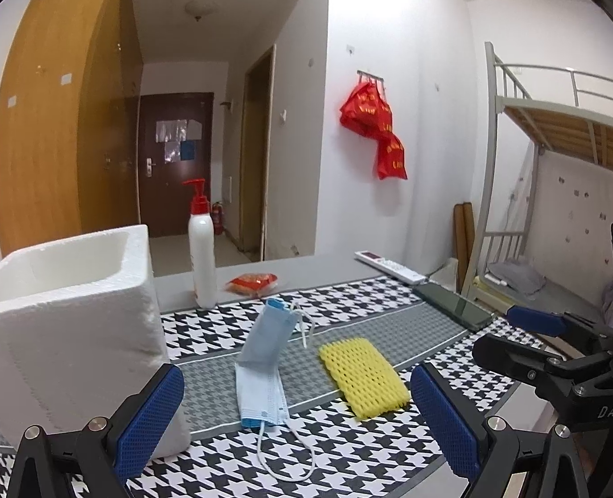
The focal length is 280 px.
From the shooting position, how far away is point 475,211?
7.134ft

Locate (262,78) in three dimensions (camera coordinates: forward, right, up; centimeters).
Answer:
(229.6, -40.2, 168.7)

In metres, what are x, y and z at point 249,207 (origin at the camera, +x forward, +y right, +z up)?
(2.884, -0.600, 0.457)

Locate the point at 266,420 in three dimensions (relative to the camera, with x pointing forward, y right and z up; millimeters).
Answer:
(204, -34, -149)

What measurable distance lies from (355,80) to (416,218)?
3.496ft

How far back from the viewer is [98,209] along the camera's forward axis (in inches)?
53.46

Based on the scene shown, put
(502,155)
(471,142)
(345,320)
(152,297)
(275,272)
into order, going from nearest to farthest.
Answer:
(152,297), (345,320), (275,272), (502,155), (471,142)

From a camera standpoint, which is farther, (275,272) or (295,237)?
(295,237)

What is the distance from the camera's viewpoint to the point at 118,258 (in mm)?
239

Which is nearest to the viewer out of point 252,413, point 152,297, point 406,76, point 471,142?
point 152,297

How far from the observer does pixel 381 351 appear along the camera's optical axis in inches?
13.22

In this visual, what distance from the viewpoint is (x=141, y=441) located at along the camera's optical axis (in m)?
0.059

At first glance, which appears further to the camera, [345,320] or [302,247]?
[302,247]

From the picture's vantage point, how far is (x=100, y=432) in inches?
1.94

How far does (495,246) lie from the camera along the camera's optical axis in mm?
1493

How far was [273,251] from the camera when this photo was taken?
7.183ft

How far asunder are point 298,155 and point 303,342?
4.884 ft

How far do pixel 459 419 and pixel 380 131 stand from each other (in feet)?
5.212

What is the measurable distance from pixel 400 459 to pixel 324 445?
71 mm

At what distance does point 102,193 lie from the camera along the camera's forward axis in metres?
1.443

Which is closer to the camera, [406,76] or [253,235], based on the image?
[406,76]

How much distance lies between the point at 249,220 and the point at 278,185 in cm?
103.9

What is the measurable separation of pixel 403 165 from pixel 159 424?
1.755 m
